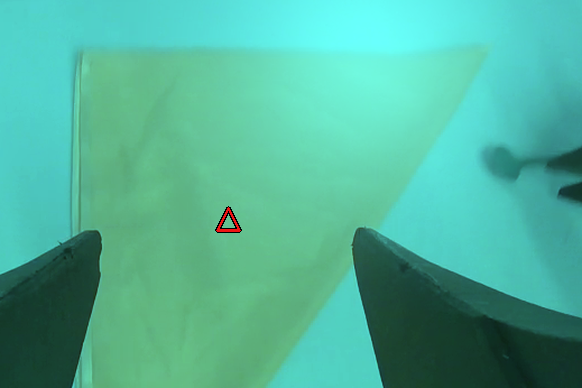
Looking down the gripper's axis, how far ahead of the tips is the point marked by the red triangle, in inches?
6.4 inches.
